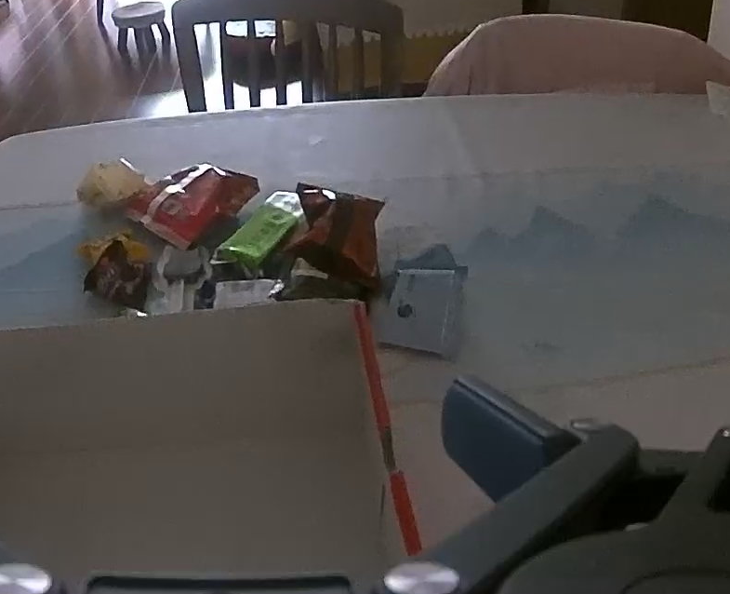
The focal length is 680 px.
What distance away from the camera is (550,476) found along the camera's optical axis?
82 mm

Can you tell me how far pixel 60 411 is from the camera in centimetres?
42.0

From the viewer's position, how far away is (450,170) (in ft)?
2.377

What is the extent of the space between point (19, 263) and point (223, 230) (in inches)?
7.93

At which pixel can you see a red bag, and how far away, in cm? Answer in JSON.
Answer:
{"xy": [191, 203], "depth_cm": 62.9}

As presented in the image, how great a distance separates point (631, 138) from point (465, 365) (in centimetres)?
43.0

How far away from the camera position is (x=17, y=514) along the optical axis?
1.310ft

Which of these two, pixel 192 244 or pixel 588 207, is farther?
pixel 588 207

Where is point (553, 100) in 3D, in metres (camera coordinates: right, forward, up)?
(0.252, 0.853, 0.245)

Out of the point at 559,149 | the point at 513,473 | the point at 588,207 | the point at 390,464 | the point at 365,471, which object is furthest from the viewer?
the point at 559,149

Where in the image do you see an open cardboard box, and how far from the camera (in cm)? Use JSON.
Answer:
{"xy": [163, 408], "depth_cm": 43.4}

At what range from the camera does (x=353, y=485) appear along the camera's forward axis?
43.3 centimetres

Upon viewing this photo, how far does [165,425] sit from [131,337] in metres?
0.079

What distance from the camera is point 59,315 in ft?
1.820

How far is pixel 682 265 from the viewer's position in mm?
601

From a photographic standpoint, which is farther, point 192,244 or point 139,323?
point 192,244

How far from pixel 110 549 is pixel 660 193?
2.026 ft

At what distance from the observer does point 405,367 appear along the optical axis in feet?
1.699

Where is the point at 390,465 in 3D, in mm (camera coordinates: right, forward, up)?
(14, 332, -82)

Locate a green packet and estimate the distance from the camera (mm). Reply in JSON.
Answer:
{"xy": [260, 231], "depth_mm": 612}

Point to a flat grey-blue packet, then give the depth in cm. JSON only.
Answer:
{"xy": [418, 310], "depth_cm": 54.3}

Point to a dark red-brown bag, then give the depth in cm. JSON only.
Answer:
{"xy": [339, 231], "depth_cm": 56.9}
